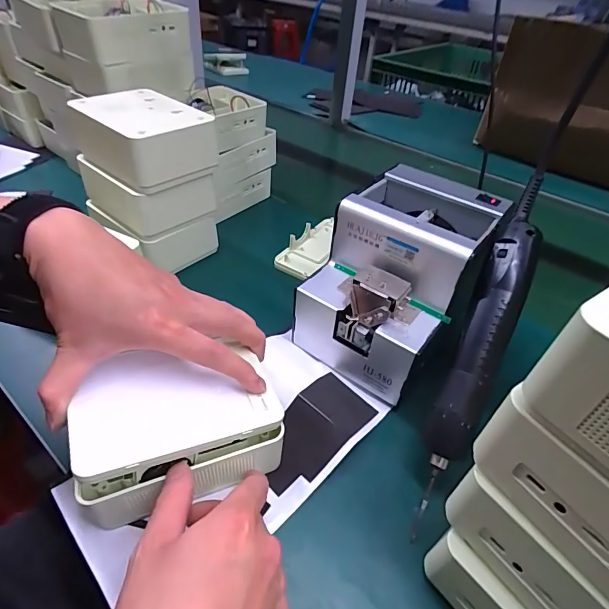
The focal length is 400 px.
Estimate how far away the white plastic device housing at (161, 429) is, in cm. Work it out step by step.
Edge pixels: (68, 439), (283, 439)
Actual size ~ 15.4 cm
Apparent size = 283 - 68 = 215 px
Distance from the camera = focal length * actual size / apparent size = 400 * 15.4 / 215 = 28.7 cm
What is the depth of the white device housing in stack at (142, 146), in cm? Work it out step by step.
Edge pixels: (74, 140), (216, 140)
Actual size ~ 15.8 cm
Apparent size = 216 - 74 = 142 px
Distance from the camera = focal length * actual size / apparent size = 400 * 15.8 / 142 = 44.5 cm
